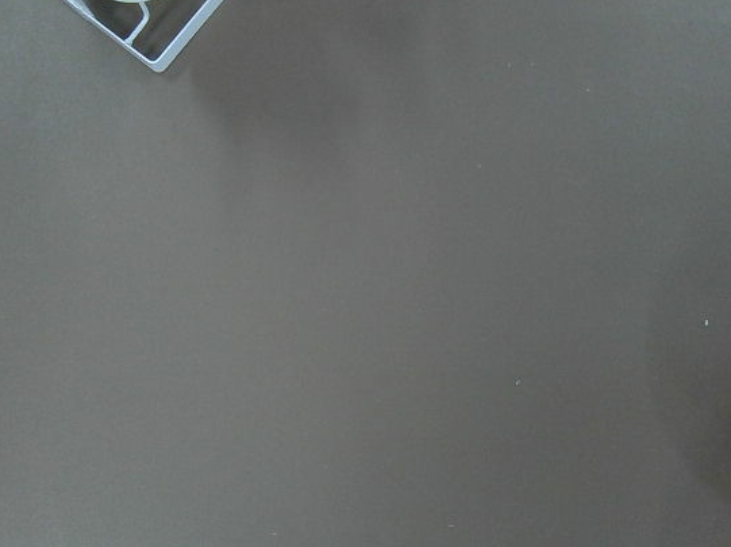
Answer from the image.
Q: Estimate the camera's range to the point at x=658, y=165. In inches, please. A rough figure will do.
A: 17 inches
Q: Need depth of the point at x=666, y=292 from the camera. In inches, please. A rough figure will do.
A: 16 inches
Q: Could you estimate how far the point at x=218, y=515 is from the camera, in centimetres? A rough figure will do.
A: 39 centimetres
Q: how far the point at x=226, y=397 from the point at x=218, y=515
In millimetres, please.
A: 73 millimetres
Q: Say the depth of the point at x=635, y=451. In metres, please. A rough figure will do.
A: 0.40 metres
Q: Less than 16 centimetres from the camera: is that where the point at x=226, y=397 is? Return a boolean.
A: false
